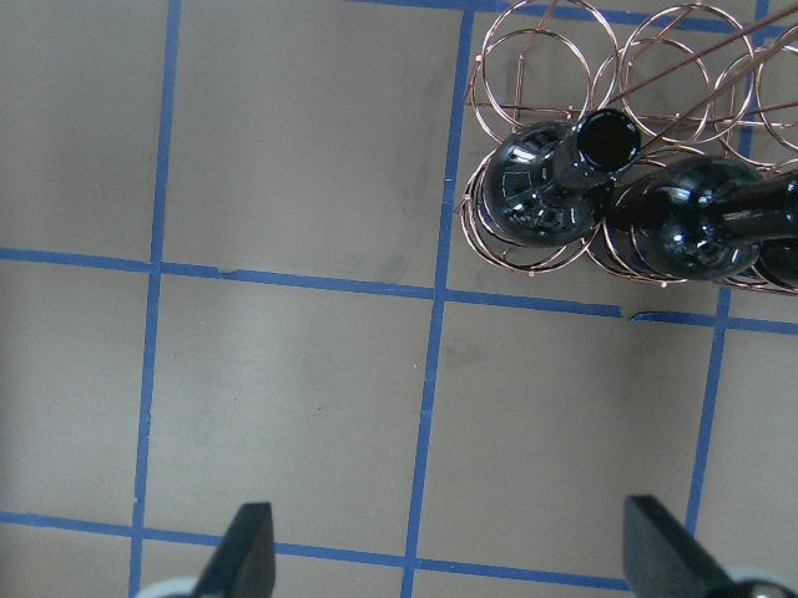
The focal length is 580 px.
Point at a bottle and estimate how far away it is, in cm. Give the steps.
Position in the image: (555, 212)
Endpoints: (551, 122), (577, 238)
Apparent size = √((577 - 551)² + (238 - 122)²) = 119 px
Real size ≈ 6.6 cm
Depth = focal length · real size / apparent size = 580 · 6.6 / 119 = 32.2 cm
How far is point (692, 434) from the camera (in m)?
0.490
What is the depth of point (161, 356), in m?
0.500
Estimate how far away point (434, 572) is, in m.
0.508
